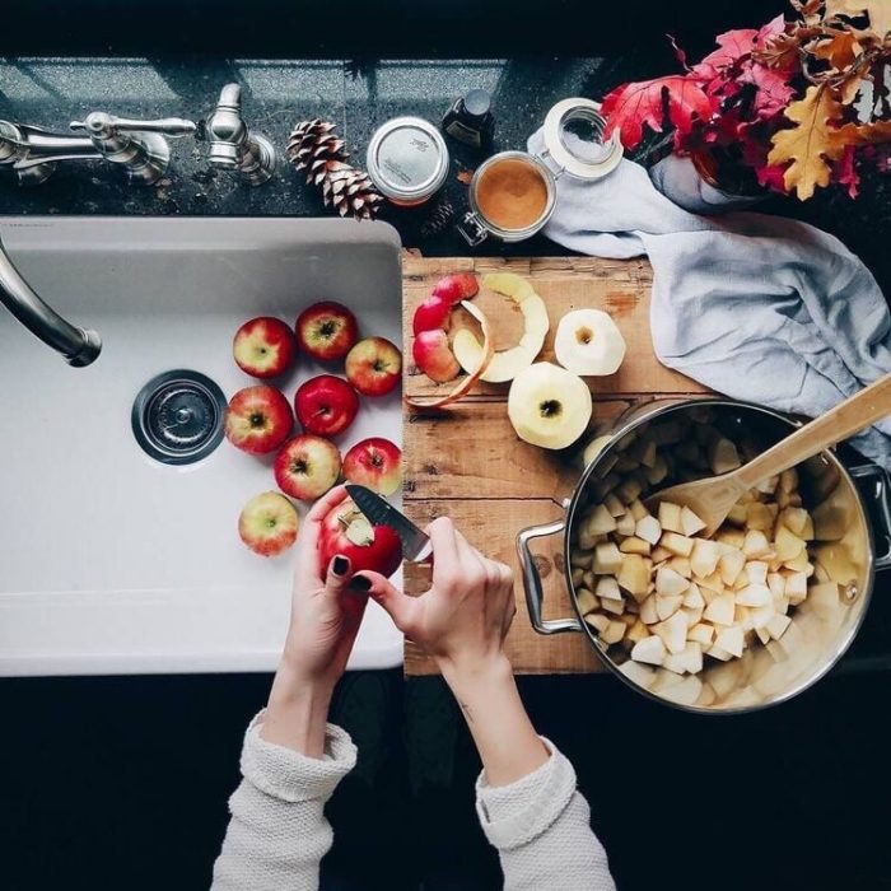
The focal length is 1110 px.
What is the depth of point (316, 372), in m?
1.136
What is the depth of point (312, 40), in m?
1.016
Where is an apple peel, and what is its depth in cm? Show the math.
Location: (471, 374)
Edge pixels: (441, 407), (488, 320)
Span in the image = √((488 - 441)² + (407 - 320)²) = 99 px
Real span ≈ 8.5 cm
Distance = focal length · real span / span in the image = 1110 · 8.5 / 99 = 95.3 cm
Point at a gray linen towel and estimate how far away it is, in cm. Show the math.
Location: (740, 295)
Edge pixels: (528, 145), (890, 420)
Span in the image = √((890 - 528)² + (420 - 145)²) = 455 px
Real span ≈ 40.1 cm
Distance = focal length · real span / span in the image = 1110 · 40.1 / 455 = 97.8 cm
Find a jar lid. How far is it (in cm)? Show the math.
Location: (407, 159)
Edge pixels: (401, 117), (414, 199)
Span in the image = √((414 - 401)² + (199 - 117)²) = 83 px
Real span ≈ 7.3 cm
Distance = focal length · real span / span in the image = 1110 · 7.3 / 83 = 97.6 cm
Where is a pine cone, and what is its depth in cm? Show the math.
Location: (332, 169)
Edge pixels: (297, 125), (373, 218)
Span in the image = √((373 - 297)² + (218 - 125)²) = 120 px
Real span ≈ 10.7 cm
Distance = focal length · real span / span in the image = 1110 · 10.7 / 120 = 99.0 cm
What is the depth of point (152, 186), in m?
1.011
